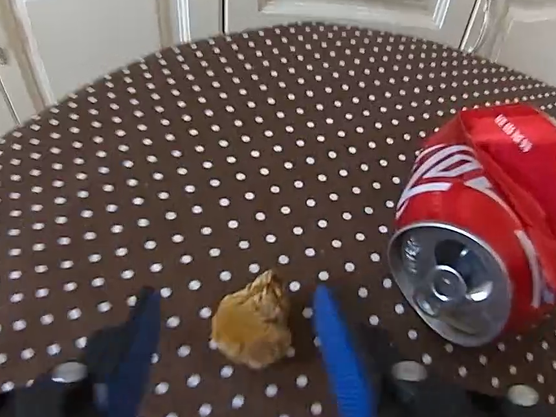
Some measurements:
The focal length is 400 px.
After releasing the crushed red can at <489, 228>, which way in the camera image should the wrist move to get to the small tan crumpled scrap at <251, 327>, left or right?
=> Left
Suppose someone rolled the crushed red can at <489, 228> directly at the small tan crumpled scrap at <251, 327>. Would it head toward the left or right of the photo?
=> Left
